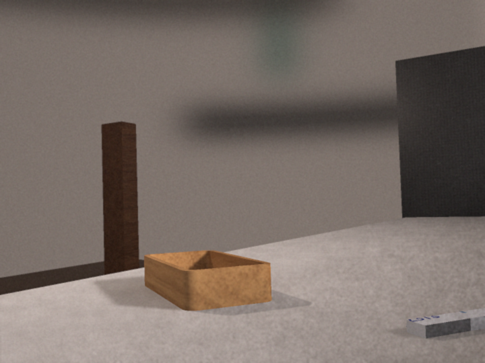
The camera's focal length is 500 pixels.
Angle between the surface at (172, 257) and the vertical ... 0 deg
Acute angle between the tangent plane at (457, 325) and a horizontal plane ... 90 deg
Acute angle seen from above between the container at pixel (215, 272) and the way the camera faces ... 24 deg
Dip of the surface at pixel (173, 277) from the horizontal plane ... 90 deg
